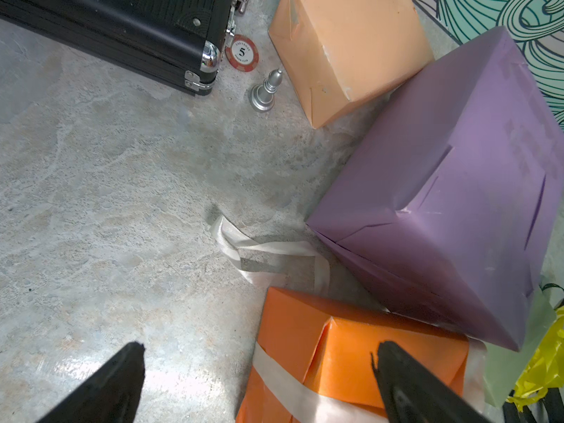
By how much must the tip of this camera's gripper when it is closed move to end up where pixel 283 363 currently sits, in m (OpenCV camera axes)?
(0.010, 0.066, 0.102)

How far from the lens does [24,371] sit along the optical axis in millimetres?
162

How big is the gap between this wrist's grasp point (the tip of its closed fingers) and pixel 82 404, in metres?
0.057

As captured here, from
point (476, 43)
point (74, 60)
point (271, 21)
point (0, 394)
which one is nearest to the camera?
point (0, 394)

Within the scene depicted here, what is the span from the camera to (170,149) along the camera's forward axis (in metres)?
0.227

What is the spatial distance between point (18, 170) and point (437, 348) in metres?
0.373

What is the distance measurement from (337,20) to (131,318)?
1.114 ft

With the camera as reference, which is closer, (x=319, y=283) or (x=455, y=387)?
(x=455, y=387)

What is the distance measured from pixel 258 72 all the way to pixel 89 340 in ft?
0.995

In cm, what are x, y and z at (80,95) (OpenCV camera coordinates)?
(-18.1, -9.8, 19.7)

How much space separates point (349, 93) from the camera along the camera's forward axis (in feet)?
0.827

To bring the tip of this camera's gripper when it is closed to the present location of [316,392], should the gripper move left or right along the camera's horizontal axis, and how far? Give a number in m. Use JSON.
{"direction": "right", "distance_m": 0.032}

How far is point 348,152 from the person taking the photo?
1.070 feet

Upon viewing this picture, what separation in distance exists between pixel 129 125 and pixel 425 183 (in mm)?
255

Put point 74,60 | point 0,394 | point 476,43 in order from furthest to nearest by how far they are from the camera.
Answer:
point 476,43
point 74,60
point 0,394

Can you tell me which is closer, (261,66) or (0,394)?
(0,394)

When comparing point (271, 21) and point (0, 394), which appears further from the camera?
point (271, 21)

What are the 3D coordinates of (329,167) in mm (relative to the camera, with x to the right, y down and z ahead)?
(58, -51, 310)

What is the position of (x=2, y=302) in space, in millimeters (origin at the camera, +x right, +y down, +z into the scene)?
(-214, 66, 160)

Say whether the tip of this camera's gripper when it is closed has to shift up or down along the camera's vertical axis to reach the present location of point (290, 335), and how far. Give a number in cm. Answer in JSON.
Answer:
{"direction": "down", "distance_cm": 4.6}

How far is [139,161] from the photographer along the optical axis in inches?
8.39

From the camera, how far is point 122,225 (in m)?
0.201

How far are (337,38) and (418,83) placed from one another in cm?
11.2

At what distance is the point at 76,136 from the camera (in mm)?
193

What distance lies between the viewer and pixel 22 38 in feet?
0.601

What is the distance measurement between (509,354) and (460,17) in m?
0.524

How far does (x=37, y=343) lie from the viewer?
0.167 metres
